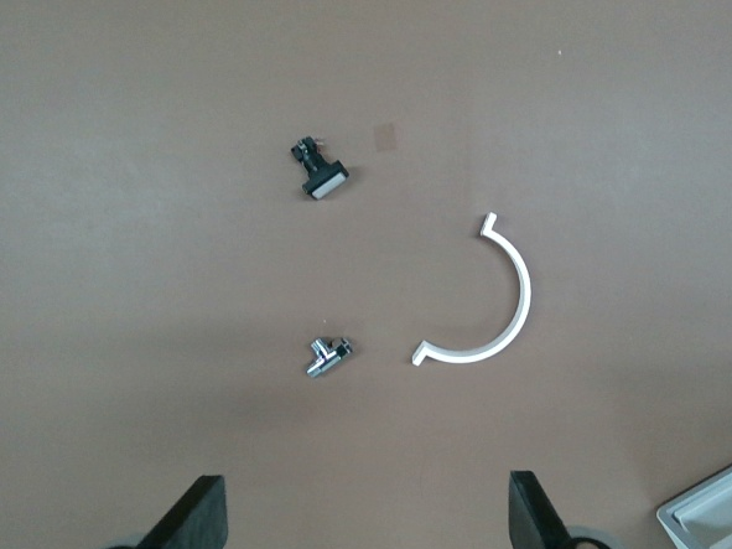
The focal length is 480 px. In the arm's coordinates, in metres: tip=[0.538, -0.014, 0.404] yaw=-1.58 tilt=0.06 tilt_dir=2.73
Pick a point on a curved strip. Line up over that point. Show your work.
Curved strip: pixel (427, 350)
Where the gripper would land: (399, 305)
Offset right in the image ~ 0.032 m
Offset up in the image ~ -0.051 m
Image right, in the arm's axes = (cos(yaw), sin(yaw)) = (cos(-1.58), sin(-1.58)) = (-0.009, -1.000)
Image up, in the arm's axes = (-sin(yaw), cos(yaw)) = (1.000, -0.009)
Move = offset right * image right + offset up * image up = 0.032 * (-0.009, -1.000) + (-0.051) * (1.000, -0.009) = (-0.051, -0.032) m
New position = tip + move = (0.538, -0.014) + (-0.051, -0.032) = (0.487, -0.046) m
Distance to move = sqrt((-0.051)**2 + (-0.032)**2) = 0.060 m
Lined up before moving (within 0.02 m)? 0.060 >= 0.02, so no
